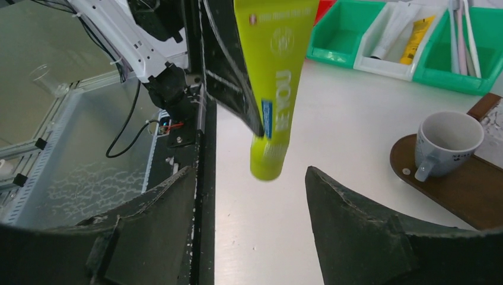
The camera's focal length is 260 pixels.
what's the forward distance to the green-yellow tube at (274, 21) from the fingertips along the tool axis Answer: ~0.043 meters
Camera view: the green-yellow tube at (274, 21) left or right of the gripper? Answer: Right
